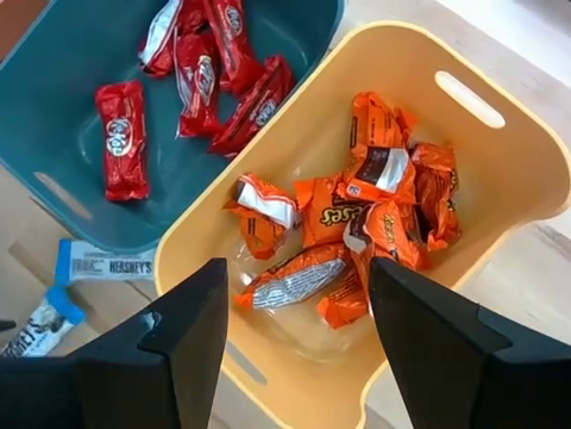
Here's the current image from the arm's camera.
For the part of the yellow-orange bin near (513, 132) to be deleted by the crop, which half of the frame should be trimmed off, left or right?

right

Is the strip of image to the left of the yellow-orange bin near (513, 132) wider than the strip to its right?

yes

